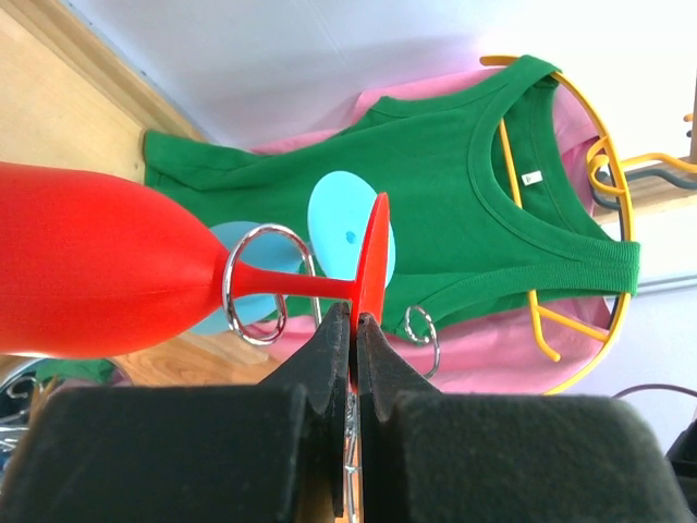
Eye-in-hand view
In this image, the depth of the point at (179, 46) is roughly 21.2 inches.
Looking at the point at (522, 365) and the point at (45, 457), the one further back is the point at (522, 365).
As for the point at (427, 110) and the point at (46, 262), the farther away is the point at (427, 110).
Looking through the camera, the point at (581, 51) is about 20.1 inches away.
